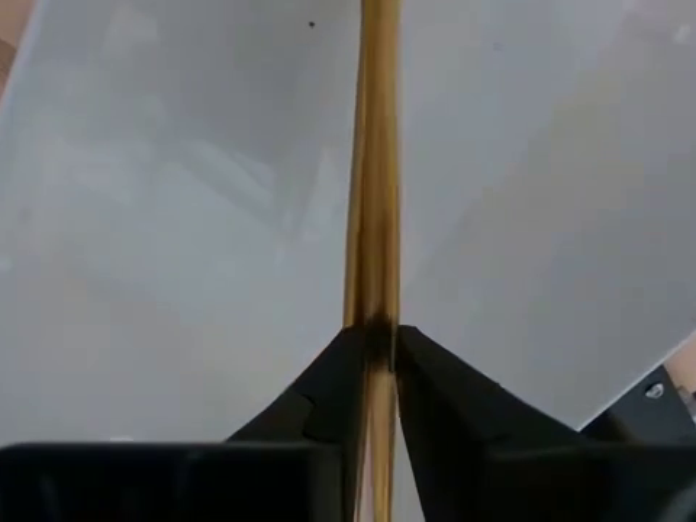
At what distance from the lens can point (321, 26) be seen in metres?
0.13

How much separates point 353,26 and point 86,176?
8.6 cm

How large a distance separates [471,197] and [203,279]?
0.329ft

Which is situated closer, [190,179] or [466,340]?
[190,179]

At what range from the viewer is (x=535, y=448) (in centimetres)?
5.7

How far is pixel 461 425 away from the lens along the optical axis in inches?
2.64

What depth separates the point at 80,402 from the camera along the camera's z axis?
17.9 cm

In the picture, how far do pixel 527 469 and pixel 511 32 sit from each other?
13.3cm

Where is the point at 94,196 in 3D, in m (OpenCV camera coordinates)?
(-0.074, -0.019, 0.137)

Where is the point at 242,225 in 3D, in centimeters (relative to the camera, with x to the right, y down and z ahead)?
(-3.5, -1.2, 15.5)

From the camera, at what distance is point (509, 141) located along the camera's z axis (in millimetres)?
164

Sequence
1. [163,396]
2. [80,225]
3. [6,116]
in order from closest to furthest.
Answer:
[6,116]
[80,225]
[163,396]

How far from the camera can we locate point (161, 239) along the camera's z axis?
150 mm

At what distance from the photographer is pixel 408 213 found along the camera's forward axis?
17.0cm

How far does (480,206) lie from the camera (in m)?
0.18

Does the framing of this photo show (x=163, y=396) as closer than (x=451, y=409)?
No

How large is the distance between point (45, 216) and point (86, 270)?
0.02 meters

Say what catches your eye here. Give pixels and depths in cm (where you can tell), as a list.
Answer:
- gold fork (376,173)
- white tray (139,231): 14.7 cm
